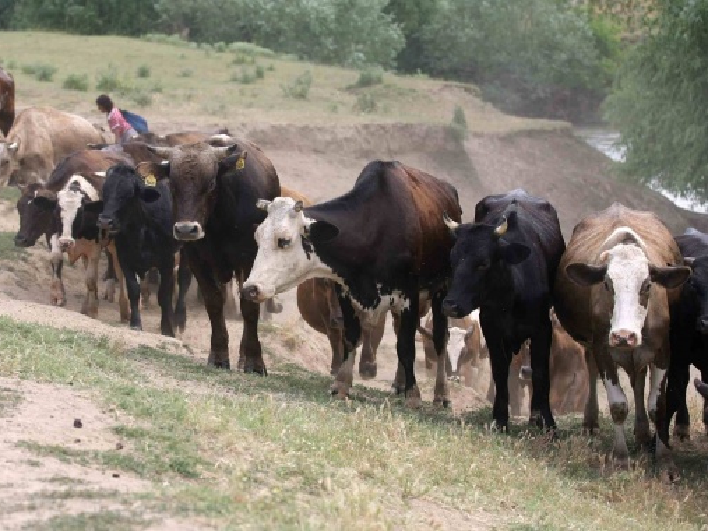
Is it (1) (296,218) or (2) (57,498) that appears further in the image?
(1) (296,218)

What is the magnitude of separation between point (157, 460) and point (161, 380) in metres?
3.55

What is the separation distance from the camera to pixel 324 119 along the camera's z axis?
3210 cm

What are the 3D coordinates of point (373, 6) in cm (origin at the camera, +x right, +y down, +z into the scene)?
(63, -828, 4787)

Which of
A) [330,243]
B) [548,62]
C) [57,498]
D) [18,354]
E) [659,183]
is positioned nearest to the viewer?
[57,498]

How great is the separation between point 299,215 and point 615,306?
2928 mm

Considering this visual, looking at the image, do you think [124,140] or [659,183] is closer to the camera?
[124,140]

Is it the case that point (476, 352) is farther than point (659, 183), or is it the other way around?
point (659, 183)

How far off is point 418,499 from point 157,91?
2404cm

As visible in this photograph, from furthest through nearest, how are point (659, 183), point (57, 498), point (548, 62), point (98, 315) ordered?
1. point (548, 62)
2. point (659, 183)
3. point (98, 315)
4. point (57, 498)

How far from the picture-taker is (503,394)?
12820 mm

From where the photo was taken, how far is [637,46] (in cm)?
3333

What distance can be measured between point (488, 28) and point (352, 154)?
62.6 feet

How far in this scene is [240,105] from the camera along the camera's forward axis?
3181cm

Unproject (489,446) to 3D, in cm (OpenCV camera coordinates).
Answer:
(100, 133, 1103)

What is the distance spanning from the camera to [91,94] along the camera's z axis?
30.8m

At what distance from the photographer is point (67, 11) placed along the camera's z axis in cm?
4803

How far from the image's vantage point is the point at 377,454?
9468 mm

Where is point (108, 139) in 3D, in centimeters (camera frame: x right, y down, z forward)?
(-426, -219, 2597)

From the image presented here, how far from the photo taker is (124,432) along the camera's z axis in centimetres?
884

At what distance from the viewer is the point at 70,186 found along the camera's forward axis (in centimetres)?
1679

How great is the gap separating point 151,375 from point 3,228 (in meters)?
9.72

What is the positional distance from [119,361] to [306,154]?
18520 mm
